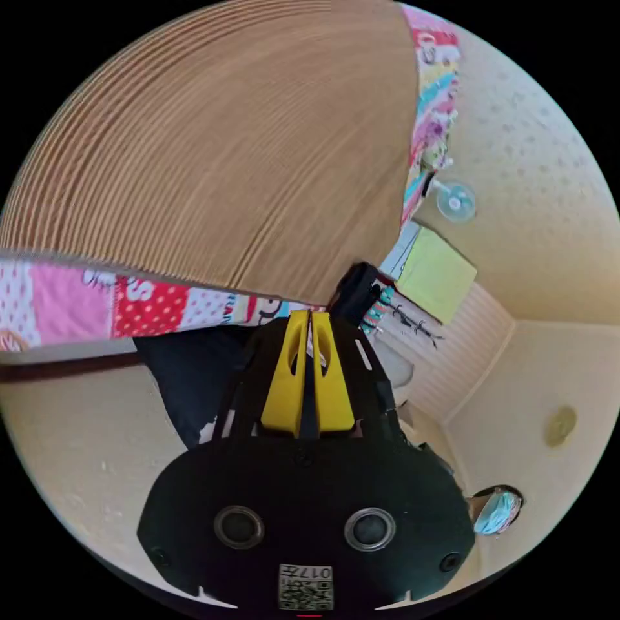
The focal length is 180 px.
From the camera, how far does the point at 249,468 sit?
0.042 m

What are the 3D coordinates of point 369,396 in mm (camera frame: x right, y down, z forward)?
(24, 33, 70)

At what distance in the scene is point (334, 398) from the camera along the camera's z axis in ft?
0.229

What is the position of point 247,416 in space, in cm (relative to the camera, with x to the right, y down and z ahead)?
(-2.5, 3.8, 6.2)

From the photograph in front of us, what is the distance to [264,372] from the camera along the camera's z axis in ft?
0.259

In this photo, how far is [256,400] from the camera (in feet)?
0.221

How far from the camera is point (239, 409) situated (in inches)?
2.52

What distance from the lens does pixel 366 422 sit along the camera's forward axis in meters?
0.060

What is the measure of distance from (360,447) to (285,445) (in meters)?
0.024

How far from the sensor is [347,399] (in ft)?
0.227

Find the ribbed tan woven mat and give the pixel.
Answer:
(213,148)

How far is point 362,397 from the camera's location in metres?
0.070

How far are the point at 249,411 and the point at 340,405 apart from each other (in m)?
0.036
